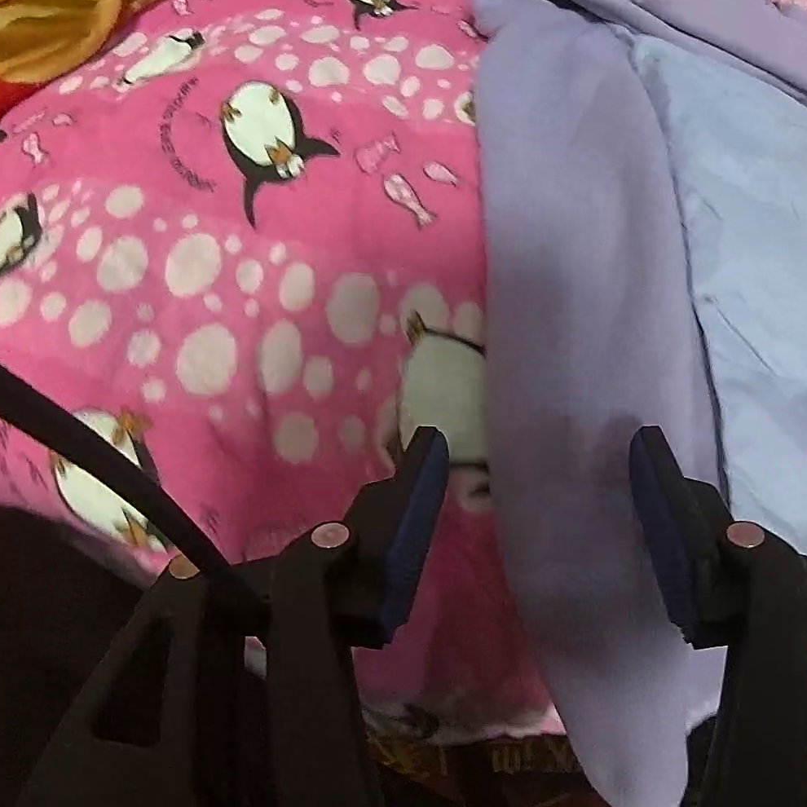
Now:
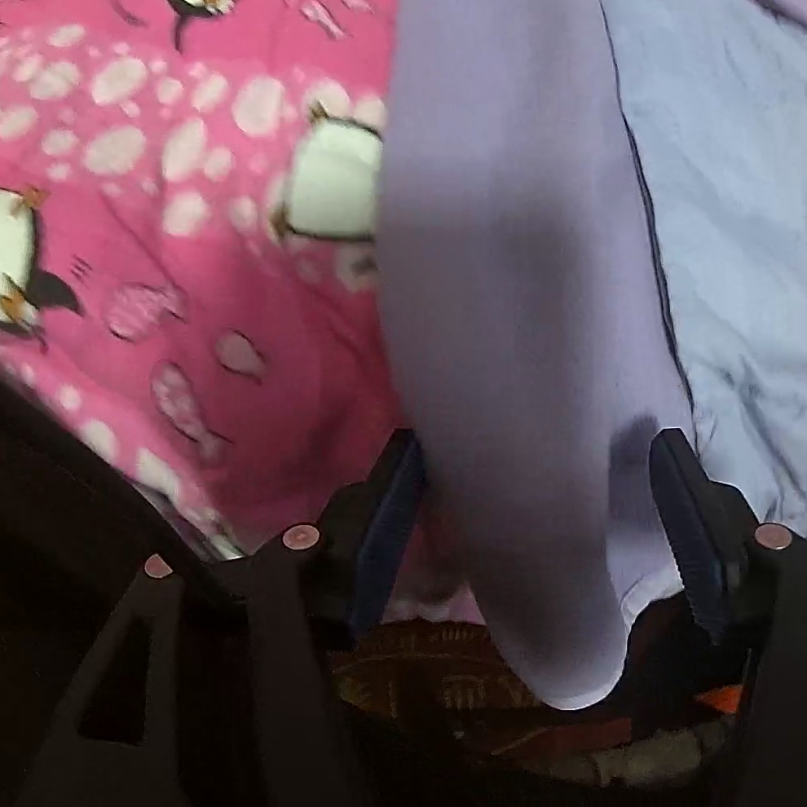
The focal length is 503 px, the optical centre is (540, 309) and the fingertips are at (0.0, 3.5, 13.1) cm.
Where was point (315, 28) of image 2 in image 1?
[400, 212]
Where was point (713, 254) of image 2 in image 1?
[770, 452]
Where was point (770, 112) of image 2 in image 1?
out of view
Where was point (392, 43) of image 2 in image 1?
[481, 228]
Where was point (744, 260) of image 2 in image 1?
[796, 449]
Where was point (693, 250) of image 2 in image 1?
[753, 453]
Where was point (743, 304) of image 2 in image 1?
[793, 494]
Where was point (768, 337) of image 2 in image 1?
out of view
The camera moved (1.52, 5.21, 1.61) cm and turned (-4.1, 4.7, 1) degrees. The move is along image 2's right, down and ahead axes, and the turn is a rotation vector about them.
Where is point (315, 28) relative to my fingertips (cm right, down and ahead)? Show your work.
Match in image 1: (400, 212)
Lens distortion: too large to triangulate
Estimated depth ≈ 14.0 cm
Right of the camera ≈ -7.7 cm
Down from the camera ≈ -9.7 cm
Offset = (right, down, depth) - fingertips = (-7.7, -9.7, 14.0) - (0.0, 3.5, 13.1) = (-7.7, -13.2, 0.9) cm
Is that point where the fingertips would close? no
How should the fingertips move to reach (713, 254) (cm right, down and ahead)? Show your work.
Match in image 1: (770, 452)
Lens distortion: too large to triangulate
Estimated depth ≈ 15.0 cm
Right of the camera ≈ 5.4 cm
Down from the camera ≈ -1.7 cm
Offset = (right, down, depth) - fingertips = (5.4, -1.7, 15.0) - (0.0, 3.5, 13.1) = (5.4, -5.2, 1.9) cm
Is that point where the fingertips would close? no
